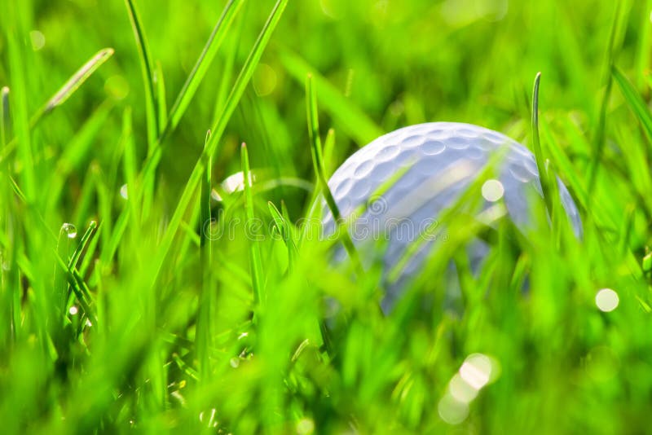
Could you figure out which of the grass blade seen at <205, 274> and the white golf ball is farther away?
Between the grass blade seen at <205, 274> and the white golf ball, the one lying at greater depth is the white golf ball.
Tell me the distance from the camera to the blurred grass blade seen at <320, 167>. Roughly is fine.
Looking through the camera, the blurred grass blade seen at <320, 167> is about 0.16 meters away.
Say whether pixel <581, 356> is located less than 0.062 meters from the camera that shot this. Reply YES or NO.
NO
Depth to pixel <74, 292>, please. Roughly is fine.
Pixel <74, 292> is at a depth of 0.16 meters.
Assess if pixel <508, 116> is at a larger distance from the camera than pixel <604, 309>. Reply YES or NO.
YES
